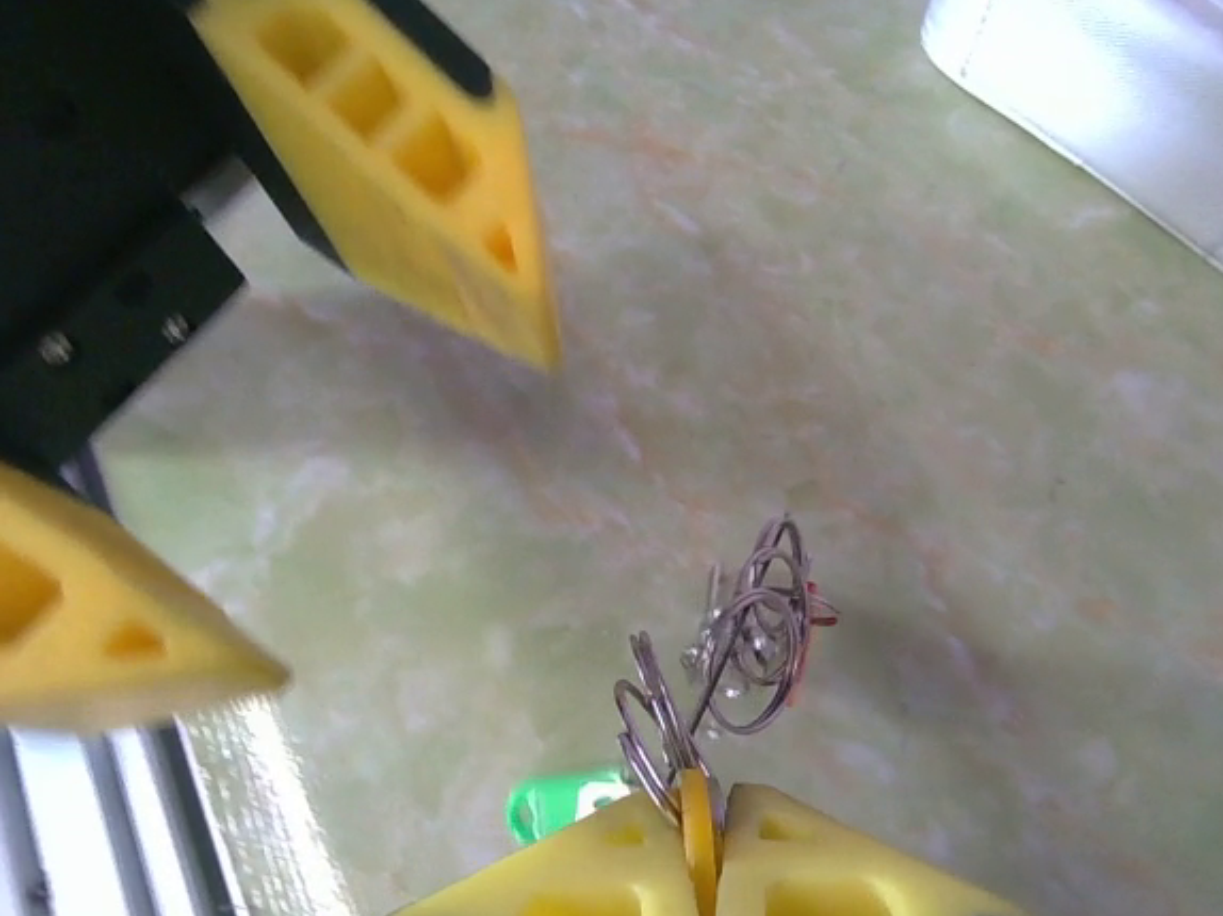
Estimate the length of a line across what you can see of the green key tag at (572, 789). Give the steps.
Actual span: about 4.0 cm
Edges: (508, 822), (614, 769)
Span in the image = sqrt((614 - 508)^2 + (822 - 769)^2) = 119 px
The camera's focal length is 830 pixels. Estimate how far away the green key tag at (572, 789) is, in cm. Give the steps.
Depth = focal length * actual span / span in the image = 830 * 4.0 / 119 = 27.9 cm
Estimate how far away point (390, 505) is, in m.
0.33
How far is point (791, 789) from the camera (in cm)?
28.8
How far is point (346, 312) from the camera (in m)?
0.37
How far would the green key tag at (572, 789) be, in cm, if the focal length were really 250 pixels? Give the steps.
Depth = focal length * actual span / span in the image = 250 * 4.0 / 119 = 8.4 cm
